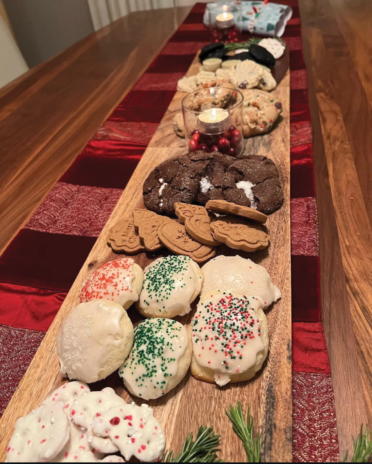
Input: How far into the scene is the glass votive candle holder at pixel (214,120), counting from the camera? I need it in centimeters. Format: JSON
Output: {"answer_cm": 64.5}
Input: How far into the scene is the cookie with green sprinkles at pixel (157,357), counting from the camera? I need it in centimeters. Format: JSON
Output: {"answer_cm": 43.5}
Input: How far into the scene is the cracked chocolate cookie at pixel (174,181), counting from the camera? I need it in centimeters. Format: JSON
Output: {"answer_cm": 58.6}
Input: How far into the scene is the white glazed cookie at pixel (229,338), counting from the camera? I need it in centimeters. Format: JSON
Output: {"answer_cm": 44.2}
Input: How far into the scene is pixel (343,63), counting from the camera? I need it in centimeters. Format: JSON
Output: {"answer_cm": 87.0}
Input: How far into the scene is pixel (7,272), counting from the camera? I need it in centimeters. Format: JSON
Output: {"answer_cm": 55.5}
